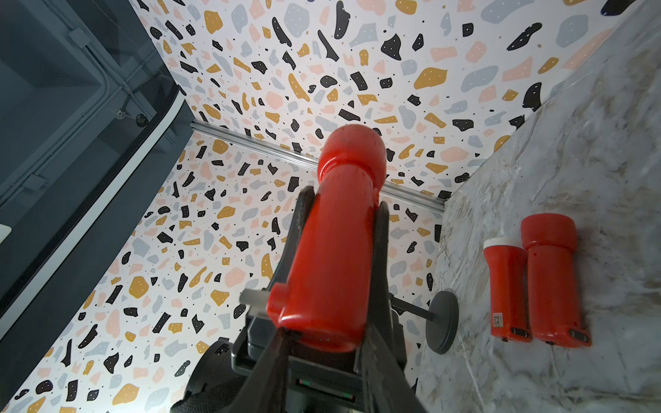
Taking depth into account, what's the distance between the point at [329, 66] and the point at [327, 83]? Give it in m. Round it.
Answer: The distance is about 0.04 meters.
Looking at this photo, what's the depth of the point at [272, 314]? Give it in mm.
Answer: Depth: 88 millimeters.
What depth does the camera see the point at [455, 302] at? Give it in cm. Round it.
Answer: The point at [455, 302] sits about 45 centimeters away.
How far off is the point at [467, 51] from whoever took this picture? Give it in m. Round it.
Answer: It's roughly 0.40 meters from the lens.
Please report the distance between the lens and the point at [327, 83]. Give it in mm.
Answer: I'd estimate 554 millimeters.
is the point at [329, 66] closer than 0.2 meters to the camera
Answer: nope
